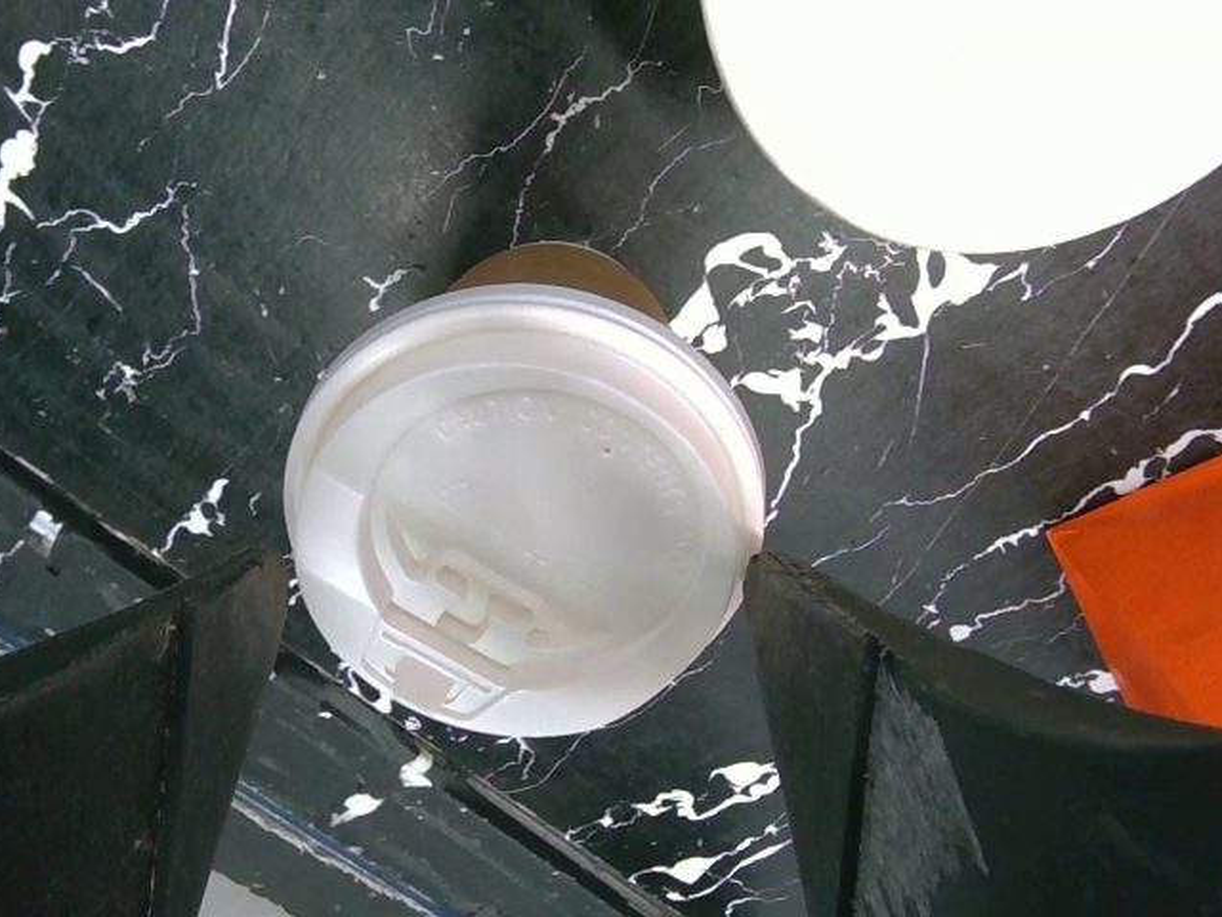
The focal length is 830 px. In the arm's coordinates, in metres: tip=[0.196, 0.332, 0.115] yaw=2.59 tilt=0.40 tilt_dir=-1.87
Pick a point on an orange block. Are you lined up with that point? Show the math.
Orange block: at (1211, 564)
Spot straight below the gripper: (509, 565)
Offset right in the picture ≈ 0.173 m
Offset up in the picture ≈ -0.035 m
Picture right, in the arm's axes = (cos(yaw), sin(yaw)) = (cos(2.59), sin(2.59)) = (-0.852, 0.524)
Picture up, in the arm's axes = (-sin(yaw), cos(yaw)) = (-0.524, -0.852)
Move = offset right × picture right + offset up × picture up = 0.173 × (-0.852, 0.524) + (-0.035) × (-0.524, -0.852) = (-0.129, 0.120) m
Target = tip + move = (0.196, 0.332) + (-0.129, 0.120) = (0.067, 0.452) m
Distance to move = √((-0.129)² + 0.120²) = 0.176 m
Lined up (within 0.02 m)? 0.176 ≥ 0.02, so no
